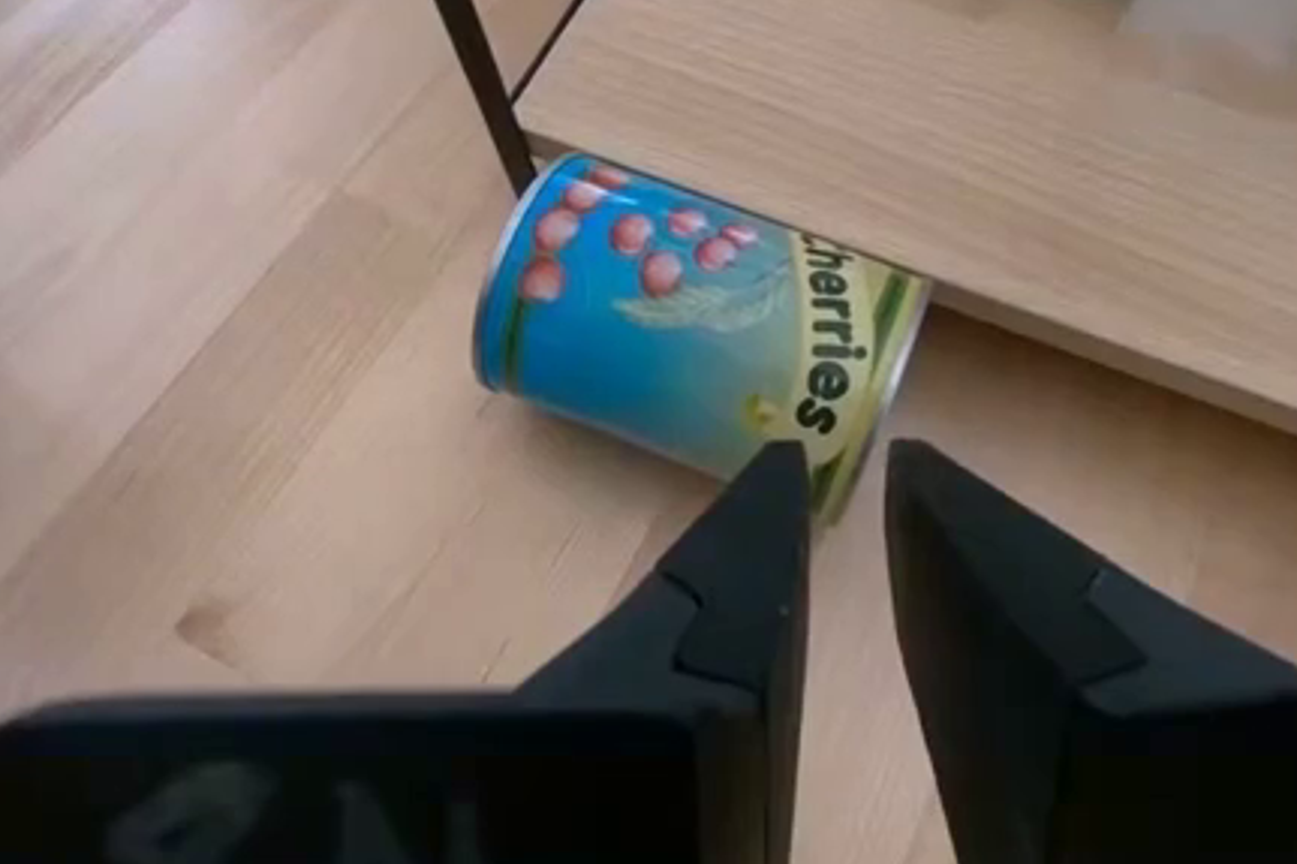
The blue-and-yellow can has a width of 0.062m.
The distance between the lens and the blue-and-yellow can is 0.225m.
